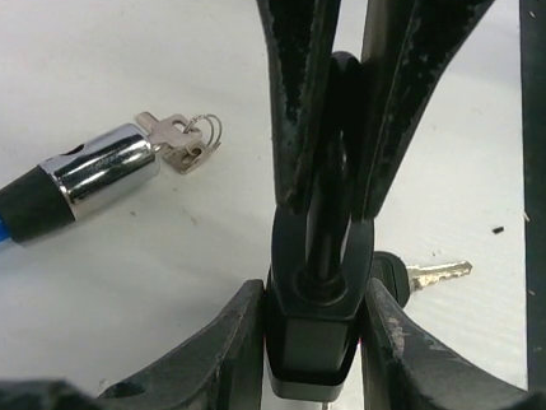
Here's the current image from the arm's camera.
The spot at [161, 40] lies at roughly 0.280 m from the camera.
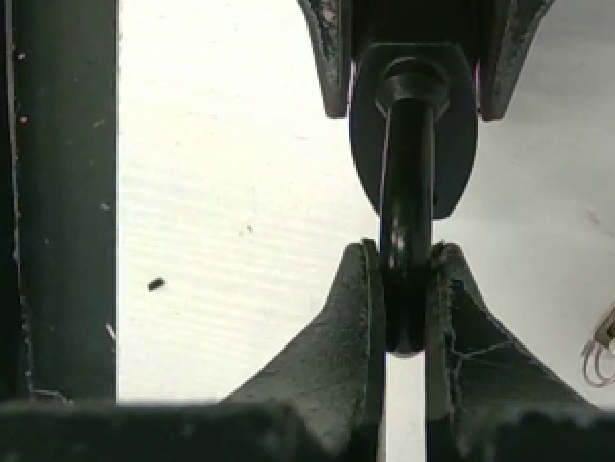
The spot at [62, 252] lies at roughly 0.297 m from the camera.
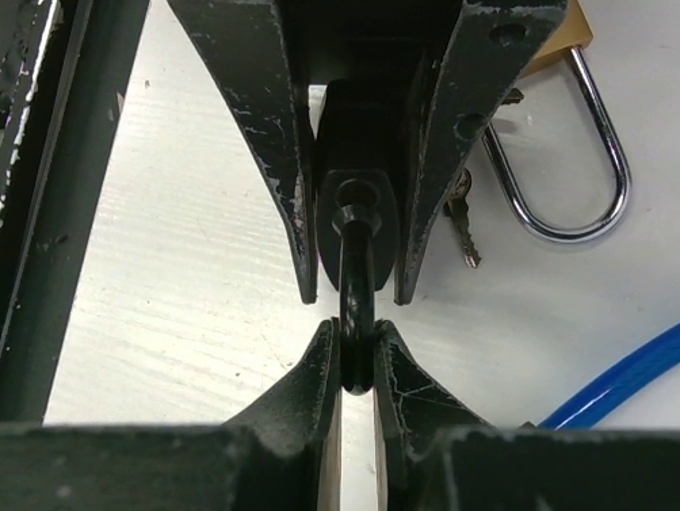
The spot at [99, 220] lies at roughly 0.243 m from the camera.
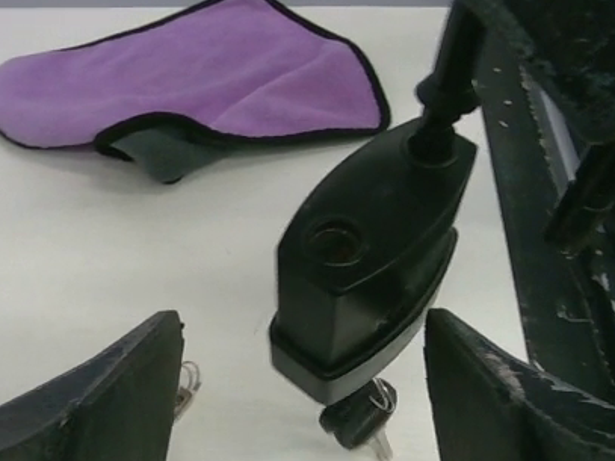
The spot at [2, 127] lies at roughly 0.419 m from the camera.
